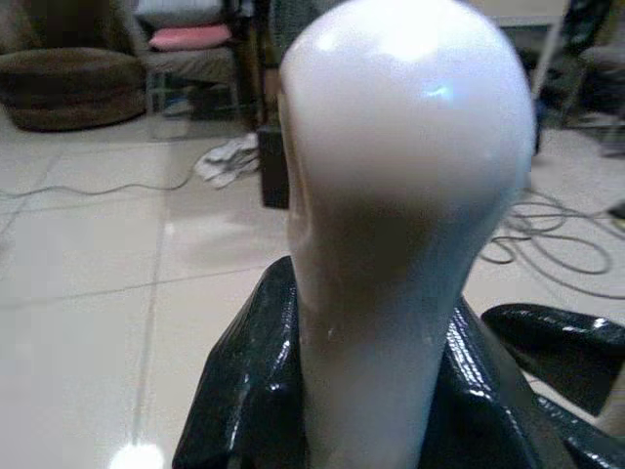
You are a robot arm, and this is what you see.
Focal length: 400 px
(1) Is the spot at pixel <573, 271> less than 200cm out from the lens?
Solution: Yes
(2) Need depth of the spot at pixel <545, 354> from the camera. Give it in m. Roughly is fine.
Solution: 0.13m
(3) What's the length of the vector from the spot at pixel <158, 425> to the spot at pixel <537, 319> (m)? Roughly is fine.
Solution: 0.79m
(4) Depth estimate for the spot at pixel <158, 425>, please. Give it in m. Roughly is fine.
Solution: 0.75m
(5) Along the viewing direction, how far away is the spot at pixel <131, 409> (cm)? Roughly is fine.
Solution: 77cm
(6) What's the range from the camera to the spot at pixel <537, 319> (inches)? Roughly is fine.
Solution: 5in
